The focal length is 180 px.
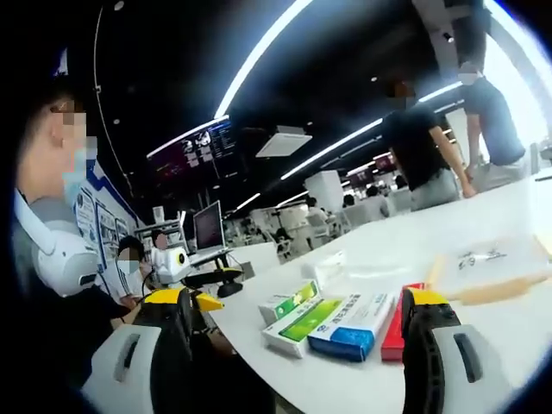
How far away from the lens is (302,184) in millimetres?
5025

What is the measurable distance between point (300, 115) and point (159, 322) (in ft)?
11.576

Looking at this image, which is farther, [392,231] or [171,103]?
[171,103]

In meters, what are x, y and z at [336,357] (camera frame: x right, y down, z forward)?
(0.057, 0.186, 0.169)

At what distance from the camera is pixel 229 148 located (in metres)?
0.900

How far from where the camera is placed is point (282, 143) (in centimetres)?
354.7

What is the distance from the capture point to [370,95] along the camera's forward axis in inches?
108.86

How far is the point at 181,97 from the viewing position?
176.1cm

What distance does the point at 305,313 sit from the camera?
267 millimetres

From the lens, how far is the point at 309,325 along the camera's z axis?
0.743 feet

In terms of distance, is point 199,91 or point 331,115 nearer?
point 199,91

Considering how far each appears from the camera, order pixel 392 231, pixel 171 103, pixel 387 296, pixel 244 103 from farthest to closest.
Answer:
pixel 244 103 > pixel 171 103 > pixel 392 231 > pixel 387 296

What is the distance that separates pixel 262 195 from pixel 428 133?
4510 mm

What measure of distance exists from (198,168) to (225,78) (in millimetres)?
1696

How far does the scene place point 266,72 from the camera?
195.0cm

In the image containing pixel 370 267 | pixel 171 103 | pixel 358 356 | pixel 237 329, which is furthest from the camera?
pixel 171 103

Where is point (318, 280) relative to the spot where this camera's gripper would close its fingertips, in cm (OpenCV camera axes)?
(5.2, 10.6, 26.4)

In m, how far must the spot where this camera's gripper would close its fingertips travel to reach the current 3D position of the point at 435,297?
0.091

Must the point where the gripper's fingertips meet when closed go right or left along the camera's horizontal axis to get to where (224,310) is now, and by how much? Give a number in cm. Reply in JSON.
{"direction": "left", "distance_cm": 19.1}

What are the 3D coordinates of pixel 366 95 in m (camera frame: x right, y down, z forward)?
(1.427, -2.188, 2.765)

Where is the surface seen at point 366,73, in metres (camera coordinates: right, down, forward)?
(1.239, -2.257, 2.207)

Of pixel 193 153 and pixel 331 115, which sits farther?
pixel 331 115

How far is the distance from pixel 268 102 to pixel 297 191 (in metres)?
2.804

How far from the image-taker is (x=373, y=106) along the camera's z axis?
3099 mm

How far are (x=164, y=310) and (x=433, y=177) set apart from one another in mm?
1294

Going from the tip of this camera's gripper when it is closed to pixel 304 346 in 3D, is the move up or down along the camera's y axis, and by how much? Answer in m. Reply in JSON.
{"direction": "down", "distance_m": 0.126}

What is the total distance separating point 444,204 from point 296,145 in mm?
3311
